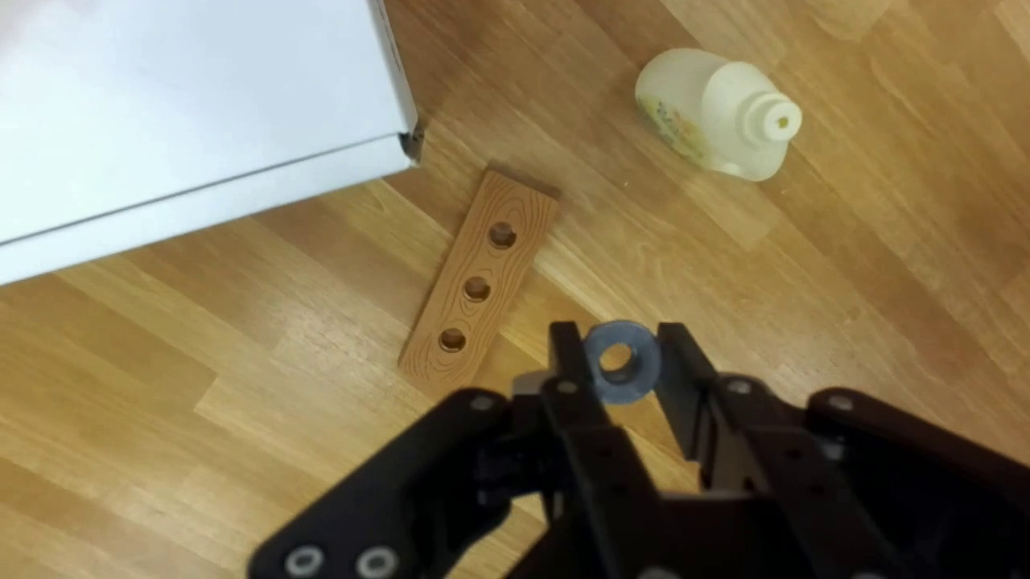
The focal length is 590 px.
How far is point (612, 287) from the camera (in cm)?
31.6
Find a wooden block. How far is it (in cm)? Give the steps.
Position in the image: (488, 261)
Opposite edges: (426, 392), (525, 182)
Size in the image = √((525 - 426)² + (392 - 182)²) = 232 px
Physical size ≈ 12.4 cm
Depth = focal length · physical size / size in the image = 590 · 12.4 / 232 = 31.5 cm
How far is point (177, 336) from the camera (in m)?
0.296
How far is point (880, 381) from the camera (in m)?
0.359
